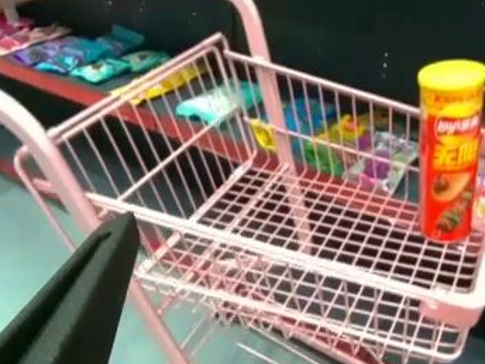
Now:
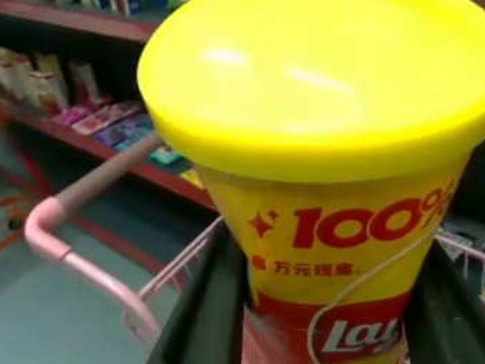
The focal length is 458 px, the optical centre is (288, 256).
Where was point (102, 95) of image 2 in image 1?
[21, 18]
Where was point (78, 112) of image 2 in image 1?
out of view
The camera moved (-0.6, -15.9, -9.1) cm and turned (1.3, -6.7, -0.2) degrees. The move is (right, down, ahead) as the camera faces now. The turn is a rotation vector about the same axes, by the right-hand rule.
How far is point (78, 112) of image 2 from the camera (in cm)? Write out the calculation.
Match in image 1: out of view, so can't triangulate
Depth by eye: about 165.4 cm
